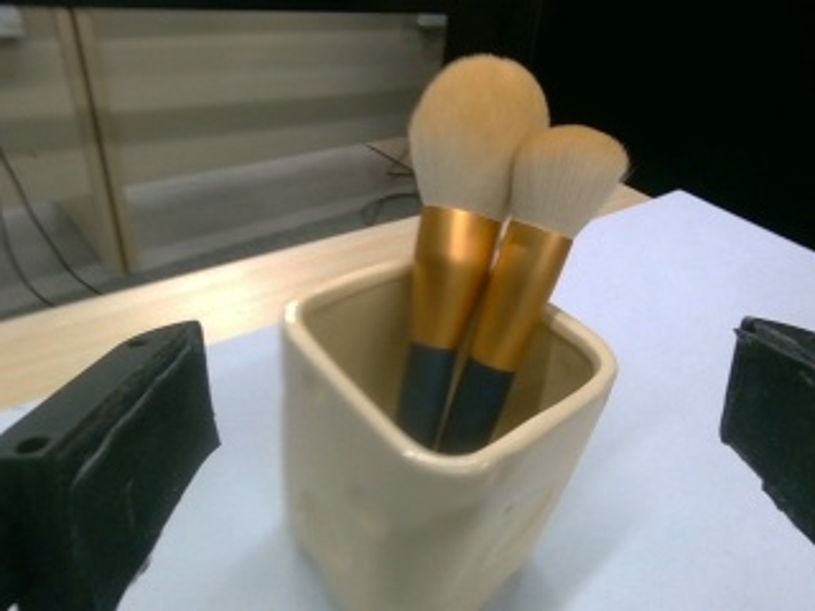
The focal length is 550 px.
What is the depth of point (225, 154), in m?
1.42
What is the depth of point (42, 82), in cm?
106.7
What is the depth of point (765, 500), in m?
0.27
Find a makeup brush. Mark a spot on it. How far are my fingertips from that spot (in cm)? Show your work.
Where the fingertips would meet: pixel (457, 342), depth ≈ 11.4 cm
Makeup brush: pixel (569, 159), depth ≈ 16.2 cm
Forward = object depth - fingertip depth = 16.2 - 11.4 = 4.8 cm
Right of the fingertips ≈ 3.7 cm
Down from the fingertips ≈ -5.1 cm
Total distance = sqrt(forward^2 + right^2 + down^2) = sqrt(4.8^2 + 3.7^2 + (-5.1)^2) = 7.9 cm
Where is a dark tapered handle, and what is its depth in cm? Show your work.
Position in the image: (482, 388)
Edges: (451, 403), (497, 419)
Span in the image = sqrt((497 - 451)^2 + (419 - 403)^2) = 49 px
Real span ≈ 1.6 cm
Distance = focal length * real span / span in the image = 550 * 1.6 / 49 = 18.0 cm
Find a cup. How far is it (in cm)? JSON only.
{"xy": [418, 520], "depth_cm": 13.8}
